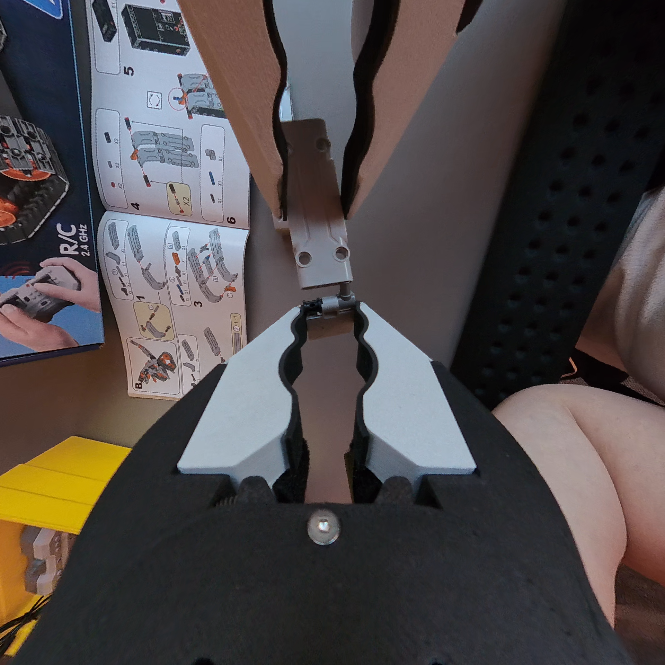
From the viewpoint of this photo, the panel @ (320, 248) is 11.9 centimeters away.
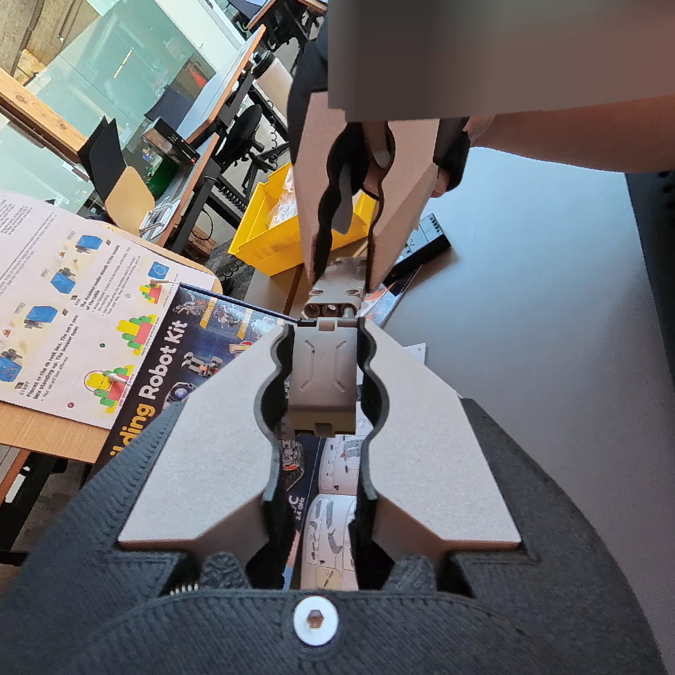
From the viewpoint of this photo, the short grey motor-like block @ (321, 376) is 13.4 centimeters away.
